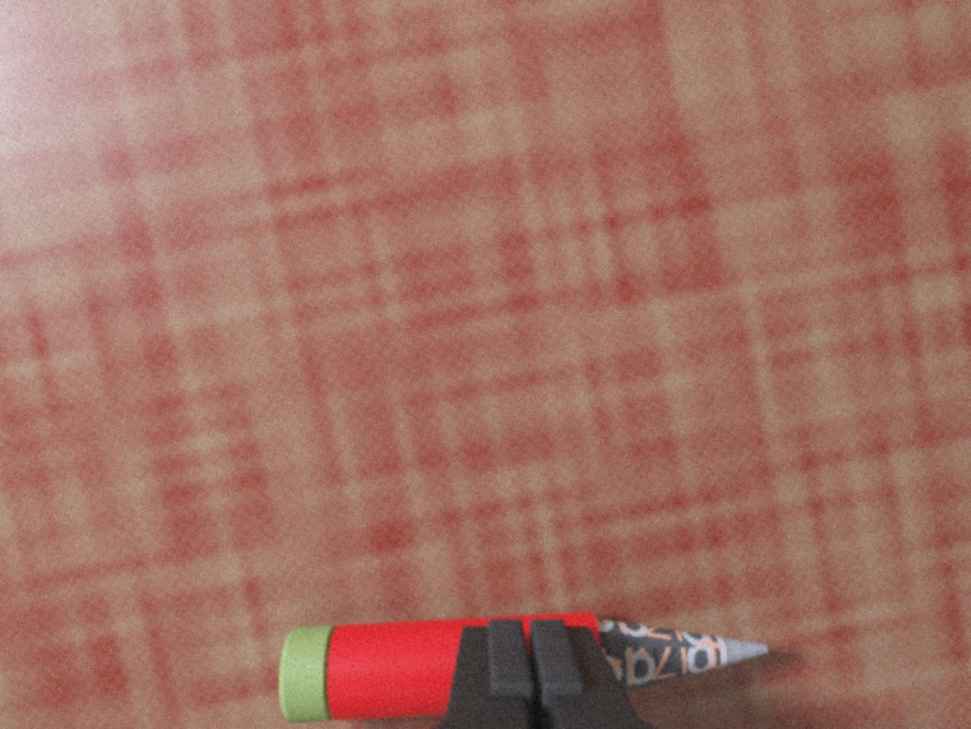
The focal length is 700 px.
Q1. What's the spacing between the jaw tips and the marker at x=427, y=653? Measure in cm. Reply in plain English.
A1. The straight-line distance between the gripper tips and the marker at x=427, y=653 is 1.8 centimeters.

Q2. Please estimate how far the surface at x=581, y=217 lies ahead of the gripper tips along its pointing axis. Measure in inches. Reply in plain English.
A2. Depth-wise, along the approach, the surface at x=581, y=217 lies in front of the fingers by 0.7 inches.

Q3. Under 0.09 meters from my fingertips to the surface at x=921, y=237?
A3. nope

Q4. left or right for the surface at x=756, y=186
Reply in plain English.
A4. In the photo, the surface at x=756, y=186 is found to the right of the gripper.

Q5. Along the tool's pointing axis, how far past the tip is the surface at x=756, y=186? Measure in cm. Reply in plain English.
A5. Depth-wise, along the approach, the surface at x=756, y=186 lies in front of the fingers by 1.7 centimeters.

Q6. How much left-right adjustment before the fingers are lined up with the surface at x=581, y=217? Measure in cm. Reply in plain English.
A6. For the fingers to line up with the surface at x=581, y=217, the hand should shift 1.2 centimeters right.

